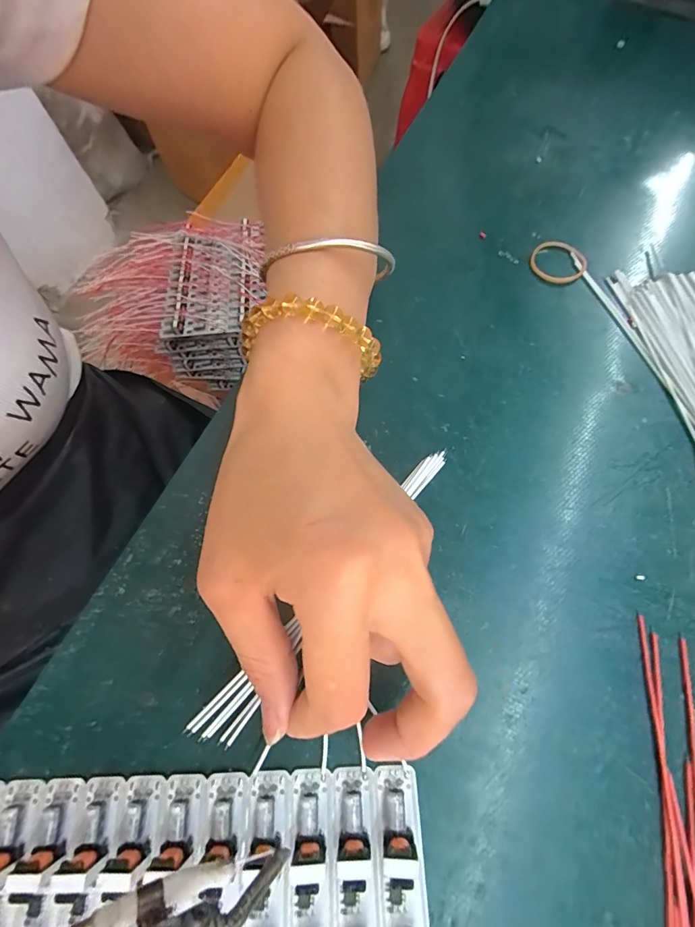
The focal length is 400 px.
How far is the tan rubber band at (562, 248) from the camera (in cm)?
22.1
